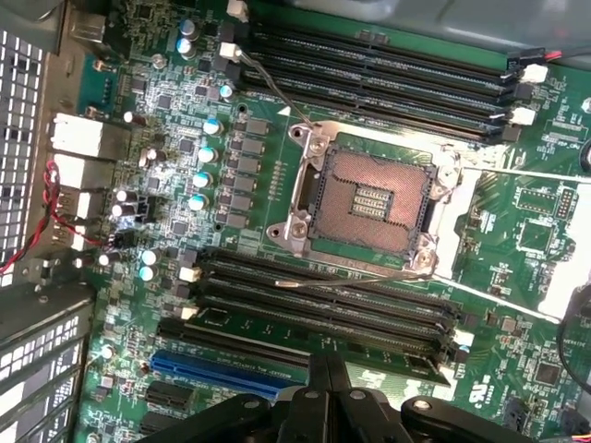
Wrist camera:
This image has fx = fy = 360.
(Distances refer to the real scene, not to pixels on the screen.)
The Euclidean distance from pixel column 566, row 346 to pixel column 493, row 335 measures 4.1 cm.
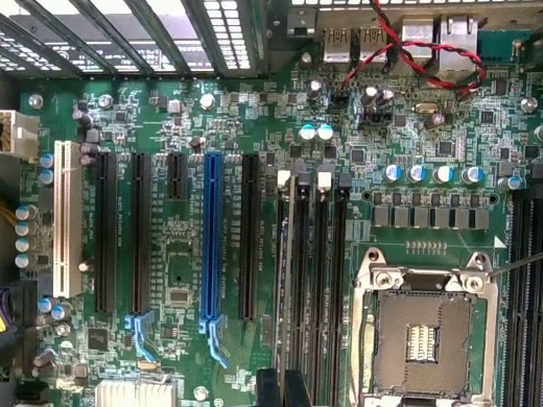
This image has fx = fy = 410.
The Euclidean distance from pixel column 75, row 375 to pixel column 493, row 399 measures 23.5 cm.
